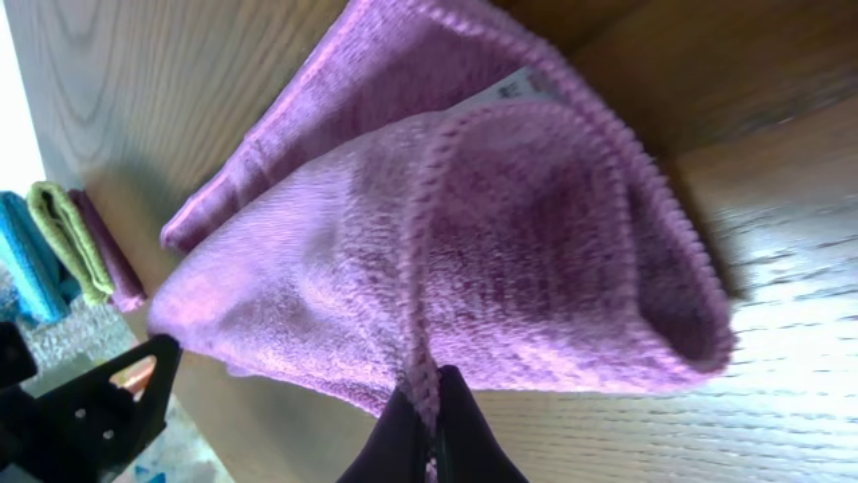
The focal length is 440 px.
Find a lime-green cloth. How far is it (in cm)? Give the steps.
Pixel: (55, 213)
Endpoints: (36, 182), (106, 300)
Size in the image = sqrt((106 - 36)**2 + (300 - 182)**2) = 137 px
Physical size ~ 15.0 cm
Depth = focal length * physical size / size in the image = 440 * 15.0 / 137 = 48.2 cm
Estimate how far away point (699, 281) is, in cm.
9.0
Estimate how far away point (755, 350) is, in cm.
9.3
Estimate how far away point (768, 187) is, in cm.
7.8
